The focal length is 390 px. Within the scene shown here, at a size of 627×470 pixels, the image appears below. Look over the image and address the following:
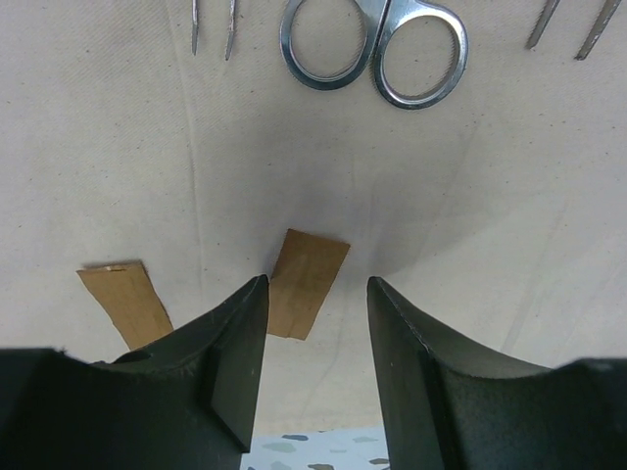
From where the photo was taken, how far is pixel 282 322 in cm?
17.1

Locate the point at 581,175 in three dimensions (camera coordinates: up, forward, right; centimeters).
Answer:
(2.3, 13.4, 9.2)

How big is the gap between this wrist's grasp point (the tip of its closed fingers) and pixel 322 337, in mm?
39

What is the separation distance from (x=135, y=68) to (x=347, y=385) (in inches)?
6.61

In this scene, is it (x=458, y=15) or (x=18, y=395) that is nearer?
(x=18, y=395)

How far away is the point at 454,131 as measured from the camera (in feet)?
0.41

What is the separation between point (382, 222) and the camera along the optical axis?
143 millimetres

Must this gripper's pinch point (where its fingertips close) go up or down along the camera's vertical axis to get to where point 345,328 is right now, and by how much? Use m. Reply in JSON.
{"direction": "down", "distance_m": 0.022}

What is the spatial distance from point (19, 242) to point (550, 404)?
172 mm

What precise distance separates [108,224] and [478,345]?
128 millimetres

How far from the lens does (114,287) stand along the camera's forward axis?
0.16 meters

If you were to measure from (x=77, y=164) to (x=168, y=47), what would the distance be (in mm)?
51

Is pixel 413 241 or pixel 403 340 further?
pixel 413 241

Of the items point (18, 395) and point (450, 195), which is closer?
point (18, 395)

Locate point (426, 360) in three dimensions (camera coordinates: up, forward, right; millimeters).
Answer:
(-23, 73, 20)

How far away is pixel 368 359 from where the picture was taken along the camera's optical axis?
188 millimetres

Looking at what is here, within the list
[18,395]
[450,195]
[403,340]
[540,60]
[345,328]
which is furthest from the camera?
[345,328]

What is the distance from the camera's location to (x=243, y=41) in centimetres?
10.7

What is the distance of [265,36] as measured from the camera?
0.349 ft

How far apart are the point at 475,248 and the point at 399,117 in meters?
0.06

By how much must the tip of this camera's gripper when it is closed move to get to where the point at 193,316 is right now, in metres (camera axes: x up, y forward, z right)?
(-0.015, 0.019, -0.054)

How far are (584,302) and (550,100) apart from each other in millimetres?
100

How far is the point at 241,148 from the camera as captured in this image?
12.5 centimetres

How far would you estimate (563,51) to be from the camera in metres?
0.11

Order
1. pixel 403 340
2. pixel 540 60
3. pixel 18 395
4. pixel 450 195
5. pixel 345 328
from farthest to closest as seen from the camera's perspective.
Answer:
pixel 345 328, pixel 450 195, pixel 540 60, pixel 403 340, pixel 18 395

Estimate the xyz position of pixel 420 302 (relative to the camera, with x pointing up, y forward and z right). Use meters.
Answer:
(-0.026, 0.167, 0.043)

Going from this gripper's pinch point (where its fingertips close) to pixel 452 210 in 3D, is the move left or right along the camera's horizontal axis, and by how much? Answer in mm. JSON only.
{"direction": "right", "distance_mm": 49}
